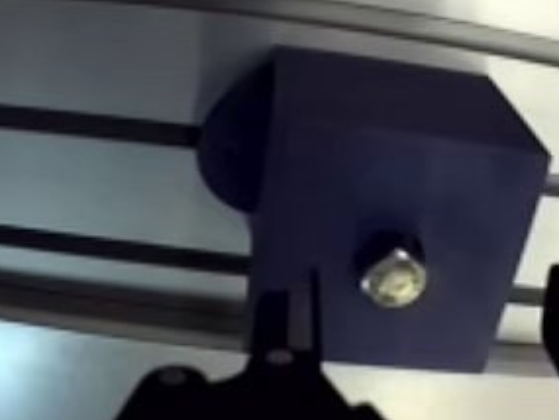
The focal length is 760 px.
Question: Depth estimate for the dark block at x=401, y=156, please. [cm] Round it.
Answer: Maybe 19 cm.

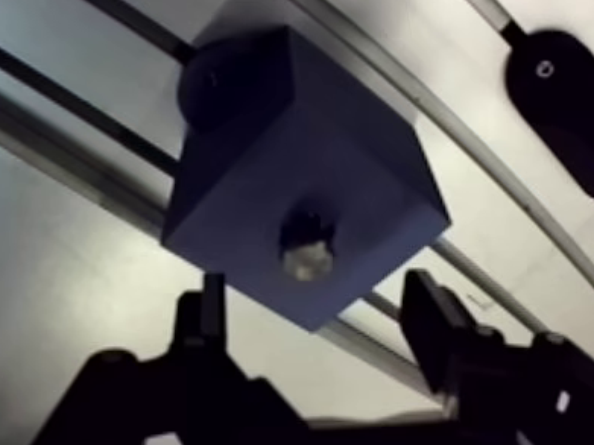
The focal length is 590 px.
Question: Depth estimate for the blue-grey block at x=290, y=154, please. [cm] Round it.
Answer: Maybe 18 cm.

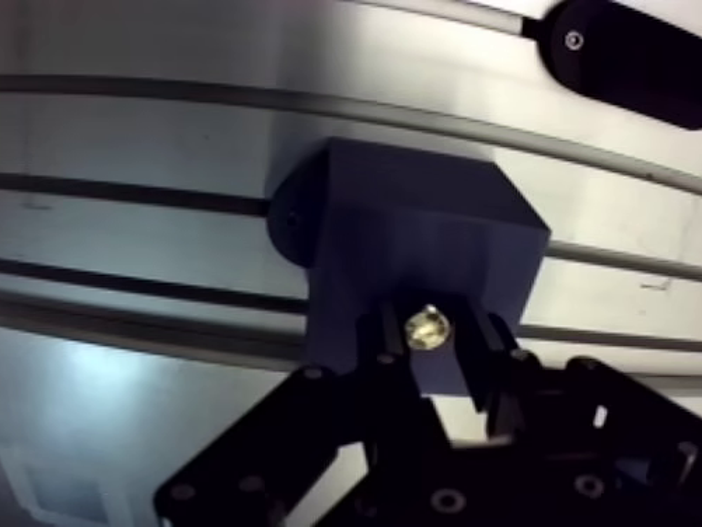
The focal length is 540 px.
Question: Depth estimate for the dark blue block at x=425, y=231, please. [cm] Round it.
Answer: Maybe 17 cm.

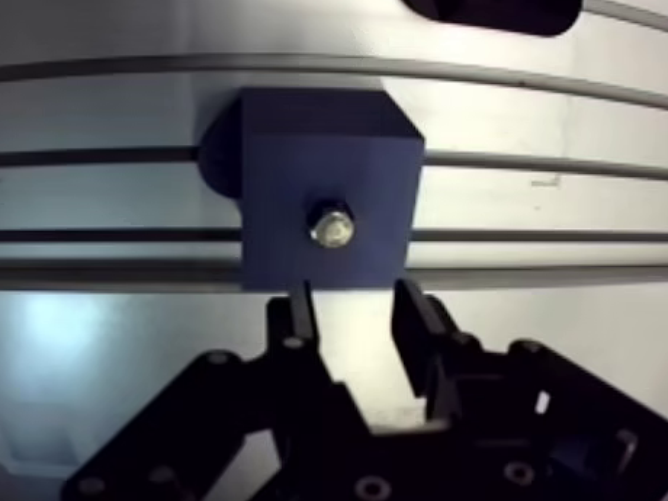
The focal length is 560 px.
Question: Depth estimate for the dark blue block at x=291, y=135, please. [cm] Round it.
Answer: Maybe 21 cm.

